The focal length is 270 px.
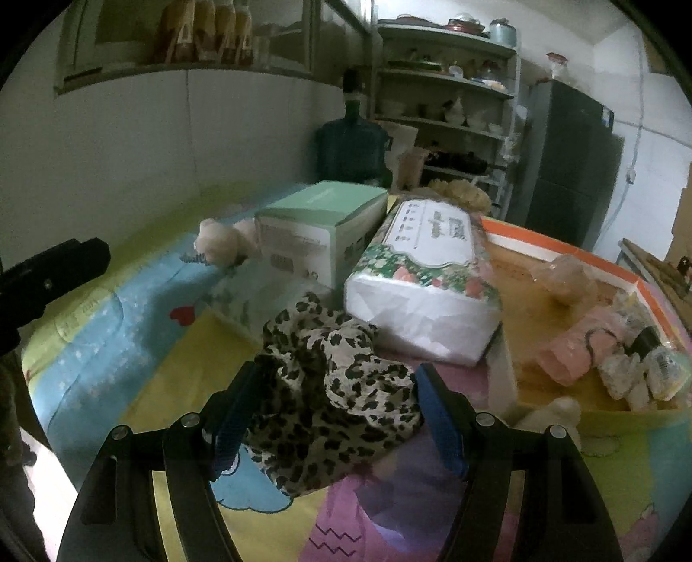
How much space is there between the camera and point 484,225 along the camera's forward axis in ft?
0.847

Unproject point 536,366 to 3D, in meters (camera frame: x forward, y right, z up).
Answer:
(0.142, 0.135, -0.049)

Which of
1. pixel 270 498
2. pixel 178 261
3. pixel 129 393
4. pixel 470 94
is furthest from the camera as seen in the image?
pixel 470 94

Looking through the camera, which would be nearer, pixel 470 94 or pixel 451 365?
pixel 451 365

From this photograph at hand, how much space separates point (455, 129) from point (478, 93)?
1.260ft

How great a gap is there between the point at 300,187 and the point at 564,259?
0.392 m

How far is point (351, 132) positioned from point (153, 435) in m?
0.973

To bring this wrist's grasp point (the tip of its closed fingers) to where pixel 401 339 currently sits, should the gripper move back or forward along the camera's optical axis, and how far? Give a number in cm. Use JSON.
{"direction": "forward", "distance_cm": 2.2}

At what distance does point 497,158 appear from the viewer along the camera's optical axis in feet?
5.075

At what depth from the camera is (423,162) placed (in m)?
1.225

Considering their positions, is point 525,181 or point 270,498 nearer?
point 270,498

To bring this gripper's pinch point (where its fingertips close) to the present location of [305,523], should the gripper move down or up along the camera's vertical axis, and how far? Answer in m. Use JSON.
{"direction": "down", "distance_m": 0.064}

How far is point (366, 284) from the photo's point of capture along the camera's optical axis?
135 millimetres

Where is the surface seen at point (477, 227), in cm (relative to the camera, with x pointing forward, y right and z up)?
(18.3, 10.6, 5.3)

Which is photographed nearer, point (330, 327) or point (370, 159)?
point (330, 327)

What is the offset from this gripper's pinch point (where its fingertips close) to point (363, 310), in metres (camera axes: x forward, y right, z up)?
(0.018, 0.012, 0.028)

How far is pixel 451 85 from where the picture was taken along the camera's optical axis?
134.3 centimetres

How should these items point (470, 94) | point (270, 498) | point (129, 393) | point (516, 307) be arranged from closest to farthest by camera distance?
1. point (270, 498)
2. point (129, 393)
3. point (516, 307)
4. point (470, 94)

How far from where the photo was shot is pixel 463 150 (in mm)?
1677

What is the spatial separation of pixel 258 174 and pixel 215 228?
0.483m

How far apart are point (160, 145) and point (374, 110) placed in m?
1.671

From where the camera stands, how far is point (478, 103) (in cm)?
140.3

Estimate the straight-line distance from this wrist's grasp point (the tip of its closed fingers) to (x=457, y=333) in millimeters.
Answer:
64

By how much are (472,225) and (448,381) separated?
0.116 metres

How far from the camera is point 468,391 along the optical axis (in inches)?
5.34

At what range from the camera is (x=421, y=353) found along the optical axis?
0.153m

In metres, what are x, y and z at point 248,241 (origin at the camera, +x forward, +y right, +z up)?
(0.220, -0.080, 0.047)
